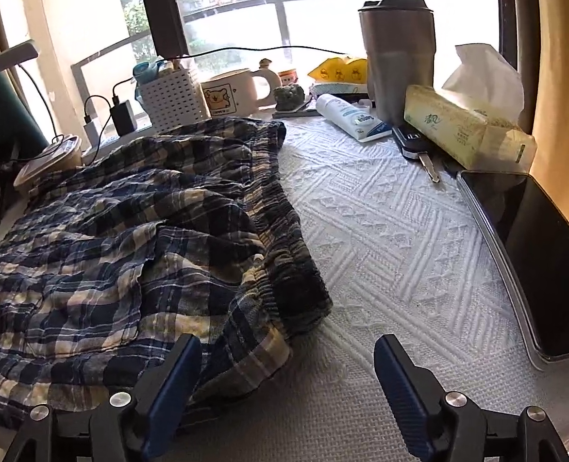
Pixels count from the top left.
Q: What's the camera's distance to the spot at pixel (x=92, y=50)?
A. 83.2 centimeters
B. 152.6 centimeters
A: B
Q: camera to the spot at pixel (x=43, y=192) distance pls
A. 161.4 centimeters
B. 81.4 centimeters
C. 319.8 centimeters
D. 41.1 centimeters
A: D
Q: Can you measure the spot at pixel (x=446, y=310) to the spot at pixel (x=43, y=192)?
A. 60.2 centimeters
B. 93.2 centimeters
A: A
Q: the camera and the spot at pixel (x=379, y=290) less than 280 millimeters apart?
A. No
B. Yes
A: B
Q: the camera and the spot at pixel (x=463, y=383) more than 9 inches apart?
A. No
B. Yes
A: A
